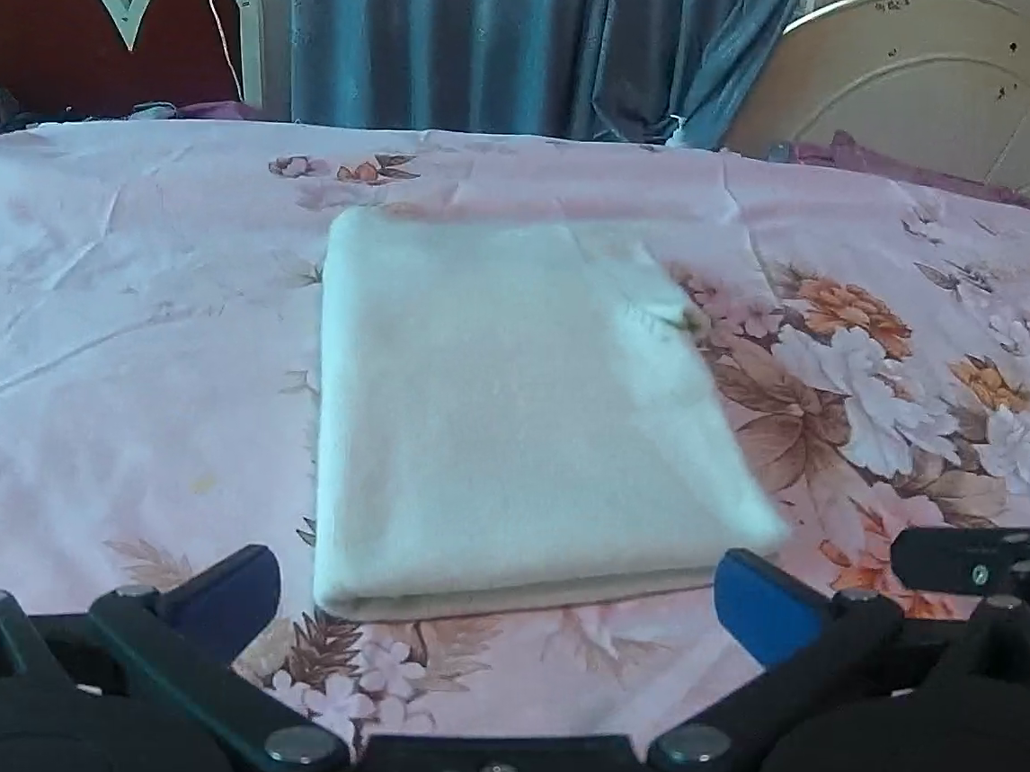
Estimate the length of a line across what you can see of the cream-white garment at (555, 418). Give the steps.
True span ≈ 17.7 cm
Edges: (319, 412), (729, 423)
Span in pixels = √((729 - 319)² + (423 - 412)²) = 410 px
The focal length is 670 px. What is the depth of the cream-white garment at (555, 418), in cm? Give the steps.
Depth = focal length · true span / span in pixels = 670 · 17.7 / 410 = 28.9 cm
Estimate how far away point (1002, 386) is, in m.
0.375
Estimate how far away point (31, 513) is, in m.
0.240
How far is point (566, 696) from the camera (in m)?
0.206
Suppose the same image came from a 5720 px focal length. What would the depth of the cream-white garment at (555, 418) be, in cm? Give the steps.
Depth = focal length · true span / span in pixels = 5720 · 17.7 / 410 = 246.9 cm
